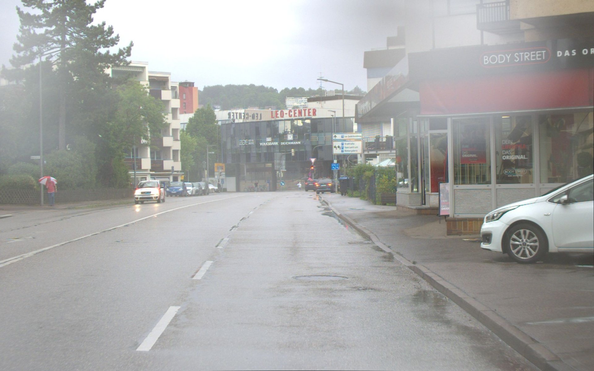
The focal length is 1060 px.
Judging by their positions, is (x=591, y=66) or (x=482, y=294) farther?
(x=591, y=66)

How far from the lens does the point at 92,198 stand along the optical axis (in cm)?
6809

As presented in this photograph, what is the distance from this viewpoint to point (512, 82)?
20808 millimetres

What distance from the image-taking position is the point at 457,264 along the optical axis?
659 inches

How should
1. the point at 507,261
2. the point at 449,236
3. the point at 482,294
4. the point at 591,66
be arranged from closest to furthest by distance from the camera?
the point at 482,294 < the point at 507,261 < the point at 591,66 < the point at 449,236

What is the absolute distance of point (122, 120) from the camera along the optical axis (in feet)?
238

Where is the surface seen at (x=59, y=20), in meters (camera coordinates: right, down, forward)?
(-15.16, -10.30, 68.27)

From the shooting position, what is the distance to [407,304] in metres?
12.2

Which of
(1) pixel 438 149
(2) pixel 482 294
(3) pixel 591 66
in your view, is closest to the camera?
(2) pixel 482 294

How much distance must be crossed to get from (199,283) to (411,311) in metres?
4.10

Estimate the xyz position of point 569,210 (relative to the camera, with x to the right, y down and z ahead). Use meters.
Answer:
(4.01, 0.42, 15.51)

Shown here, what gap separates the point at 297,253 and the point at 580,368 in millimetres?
12263

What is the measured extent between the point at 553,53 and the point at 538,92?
84 centimetres

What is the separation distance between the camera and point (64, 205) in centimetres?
5709

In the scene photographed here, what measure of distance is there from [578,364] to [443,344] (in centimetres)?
173

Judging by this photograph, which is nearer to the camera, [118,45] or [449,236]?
[449,236]

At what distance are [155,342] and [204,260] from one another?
8.47 meters

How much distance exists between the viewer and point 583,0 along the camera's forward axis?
1981 centimetres

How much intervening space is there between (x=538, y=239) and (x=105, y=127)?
195ft

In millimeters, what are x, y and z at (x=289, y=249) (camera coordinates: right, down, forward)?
(-113, 1310, 20704)

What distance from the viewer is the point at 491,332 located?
10.1 m

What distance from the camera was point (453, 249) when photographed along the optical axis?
64.1ft

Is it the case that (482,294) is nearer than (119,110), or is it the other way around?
(482,294)
